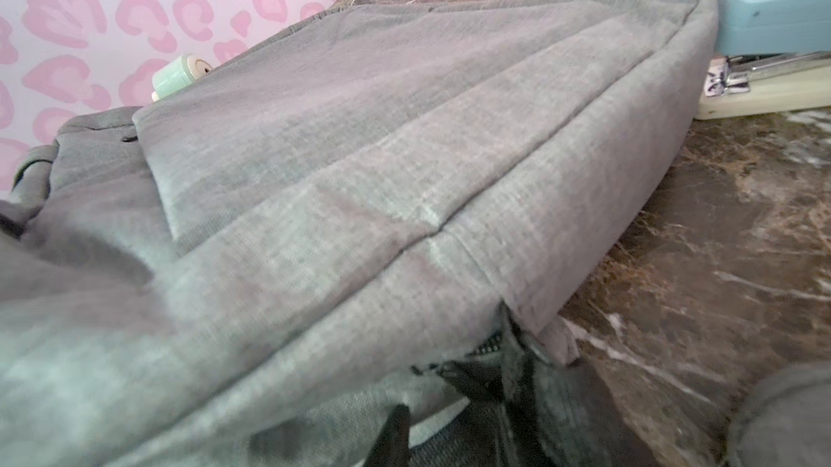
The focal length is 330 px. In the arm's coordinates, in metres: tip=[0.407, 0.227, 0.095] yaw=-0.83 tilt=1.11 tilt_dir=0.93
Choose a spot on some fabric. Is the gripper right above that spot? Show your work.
Fabric: at (275, 253)
Spot straight below the gripper: (517, 446)
Error right in the picture ≈ -0.020 m
Error up in the picture ≈ 0.025 m
Picture right, in the arm's axes = (cos(yaw), sin(yaw)) = (cos(-0.83), sin(-0.83)) = (0.675, -0.738)
Picture up, in the arm's axes = (-sin(yaw), cos(yaw)) = (0.738, 0.675)
Move = error right × picture right + error up × picture up = -0.020 × (0.675, -0.738) + 0.025 × (0.738, 0.675) = (0.005, 0.032) m
Goal = tip + move = (0.407, 0.227) + (0.005, 0.032) = (0.412, 0.259) m
Distance to move = √(0.005² + 0.032²) = 0.032 m
Lined up (within 0.02 m)? 0.032 ≥ 0.02, so no
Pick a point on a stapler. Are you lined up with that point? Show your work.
Stapler: at (822, 20)
Spot straight below the gripper: (517, 446)
Error right in the picture ≈ 0.177 m
Error up in the picture ≈ 0.158 m
Picture right, in the arm's axes = (cos(yaw), sin(yaw)) = (cos(-0.83), sin(-0.83)) = (0.675, -0.738)
Picture up, in the arm's axes = (-sin(yaw), cos(yaw)) = (0.738, 0.675)
Move = error right × picture right + error up × picture up = 0.177 × (0.675, -0.738) + 0.158 × (0.738, 0.675) = (0.236, -0.024) m
Goal = tip + move = (0.407, 0.227) + (0.236, -0.024) = (0.643, 0.203) m
Distance to move = √(0.236² + (-0.024)²) = 0.237 m
Lined up (within 0.02 m)? 0.237 ≥ 0.02, so no
